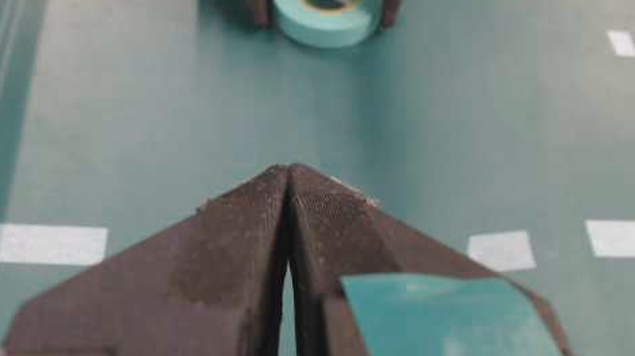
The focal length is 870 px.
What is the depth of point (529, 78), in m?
0.406
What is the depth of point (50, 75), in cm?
39.1
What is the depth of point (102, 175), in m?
0.355
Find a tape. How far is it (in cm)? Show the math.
Location: (328, 3)
Opposite edges: (274, 2), (378, 9)
Size in the image = sqrt((378 - 274)**2 + (9 - 2)**2) = 104 px
Real size ~ 5.0 cm
Distance from the camera = focal length * real size / size in the image = 870 * 5.0 / 104 = 41.8 cm
